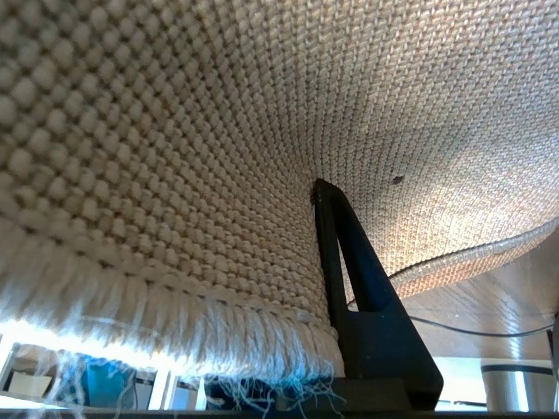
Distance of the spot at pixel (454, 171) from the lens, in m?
~0.142 m

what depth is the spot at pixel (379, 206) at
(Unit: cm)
~14.9 cm

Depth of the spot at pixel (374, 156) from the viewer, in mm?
~130 mm

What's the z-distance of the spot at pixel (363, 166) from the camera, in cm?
~13.3 cm

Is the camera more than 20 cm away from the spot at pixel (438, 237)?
no

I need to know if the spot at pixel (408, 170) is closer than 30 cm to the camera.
yes

